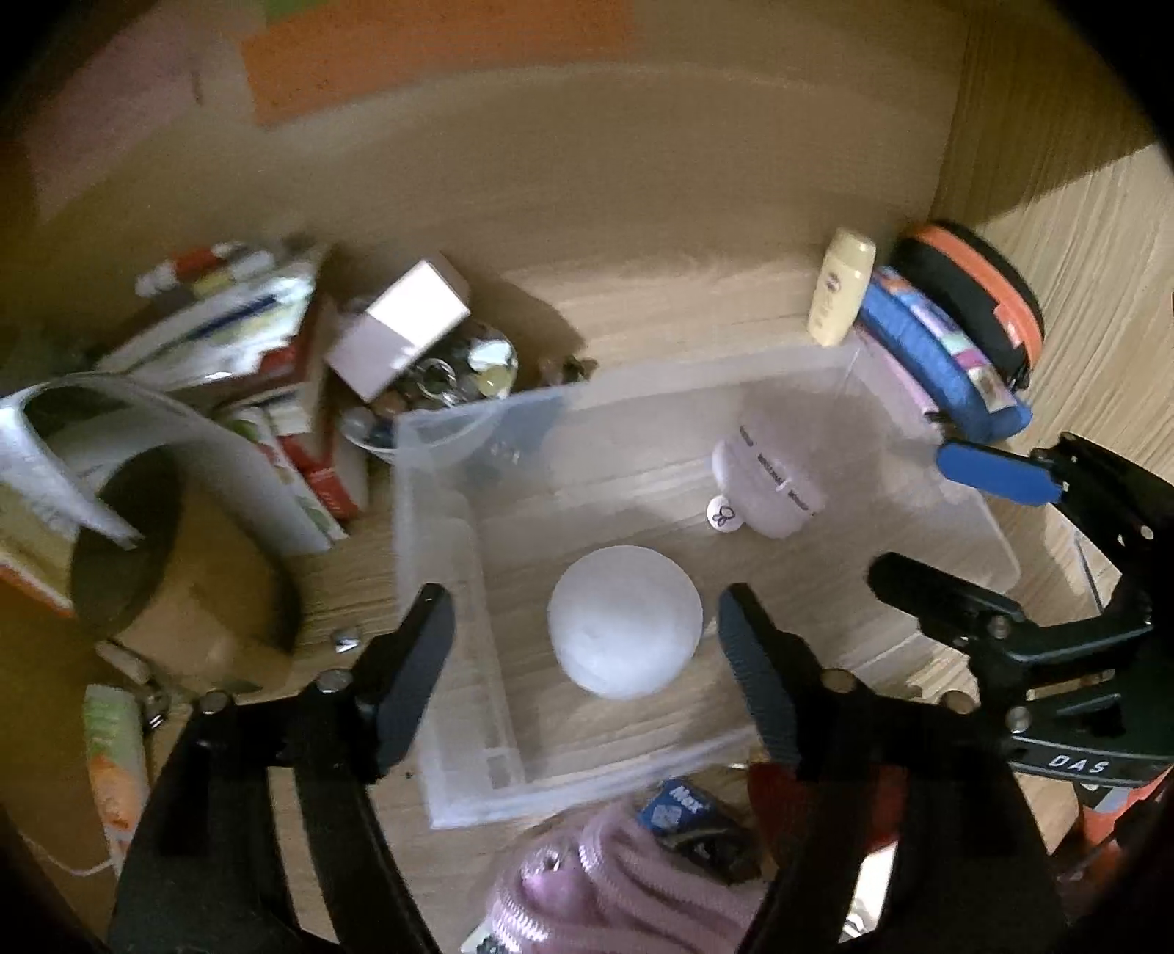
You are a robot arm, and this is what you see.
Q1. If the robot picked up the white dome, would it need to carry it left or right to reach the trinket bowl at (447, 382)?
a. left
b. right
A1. a

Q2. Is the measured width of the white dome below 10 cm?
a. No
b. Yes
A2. b

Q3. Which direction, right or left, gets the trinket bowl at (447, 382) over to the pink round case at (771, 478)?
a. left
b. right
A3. b

